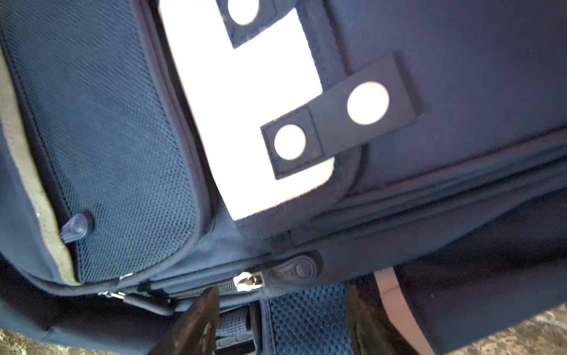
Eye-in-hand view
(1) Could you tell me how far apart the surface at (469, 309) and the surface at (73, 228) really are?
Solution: 20.7 centimetres
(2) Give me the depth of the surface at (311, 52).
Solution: It's 8.3 centimetres away.
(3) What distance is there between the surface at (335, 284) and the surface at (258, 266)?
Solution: Best guess: 4.1 centimetres.
